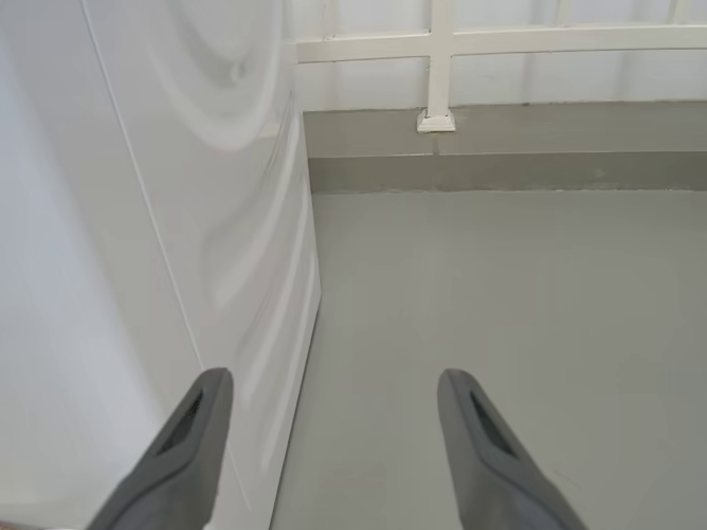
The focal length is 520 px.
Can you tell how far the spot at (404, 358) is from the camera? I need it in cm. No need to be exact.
68

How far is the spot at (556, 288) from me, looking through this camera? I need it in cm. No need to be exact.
79

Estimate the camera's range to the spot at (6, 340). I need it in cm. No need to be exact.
23

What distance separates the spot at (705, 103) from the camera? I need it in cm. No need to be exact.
119

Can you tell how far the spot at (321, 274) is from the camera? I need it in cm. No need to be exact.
85

